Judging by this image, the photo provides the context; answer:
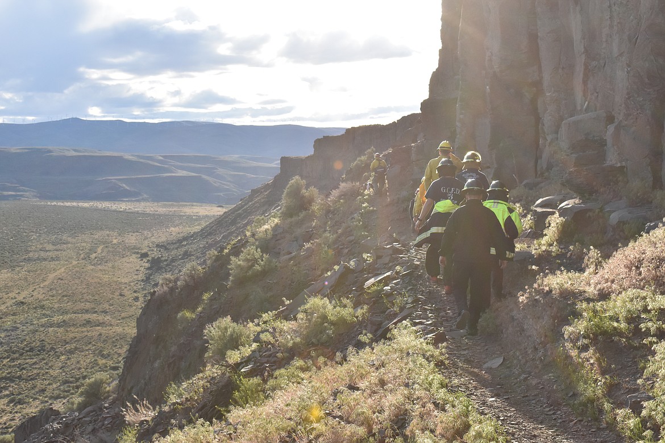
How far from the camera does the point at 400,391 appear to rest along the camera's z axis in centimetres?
555

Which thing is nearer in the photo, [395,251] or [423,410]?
[423,410]

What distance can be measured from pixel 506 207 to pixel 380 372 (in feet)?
12.2

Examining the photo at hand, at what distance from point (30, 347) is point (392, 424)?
36.3 metres

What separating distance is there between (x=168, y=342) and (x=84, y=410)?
3.68 m

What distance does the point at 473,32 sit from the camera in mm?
22234

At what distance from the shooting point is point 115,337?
1415 inches

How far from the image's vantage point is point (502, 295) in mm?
8328

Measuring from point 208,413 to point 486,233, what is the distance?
5.09m

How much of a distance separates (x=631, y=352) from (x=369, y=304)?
555 centimetres

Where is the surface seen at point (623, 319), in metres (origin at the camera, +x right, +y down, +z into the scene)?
(2.97, 1.00, 5.58)

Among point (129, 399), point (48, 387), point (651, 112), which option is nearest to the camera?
point (651, 112)

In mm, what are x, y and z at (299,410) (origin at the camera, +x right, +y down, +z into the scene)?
(-362, 2060, 5965)

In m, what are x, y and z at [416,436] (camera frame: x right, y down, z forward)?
(0.71, 1.83, 4.65)

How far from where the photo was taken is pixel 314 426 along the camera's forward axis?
5375 mm

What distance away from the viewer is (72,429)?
15.9m

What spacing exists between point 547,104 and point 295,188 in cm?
1776

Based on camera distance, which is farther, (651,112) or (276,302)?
(276,302)

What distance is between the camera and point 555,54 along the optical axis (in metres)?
16.6

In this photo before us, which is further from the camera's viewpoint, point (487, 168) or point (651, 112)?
point (487, 168)

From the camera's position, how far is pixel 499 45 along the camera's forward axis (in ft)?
61.0

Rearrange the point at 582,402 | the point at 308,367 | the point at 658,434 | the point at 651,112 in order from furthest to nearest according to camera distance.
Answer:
the point at 651,112 → the point at 308,367 → the point at 582,402 → the point at 658,434

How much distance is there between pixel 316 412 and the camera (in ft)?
18.9
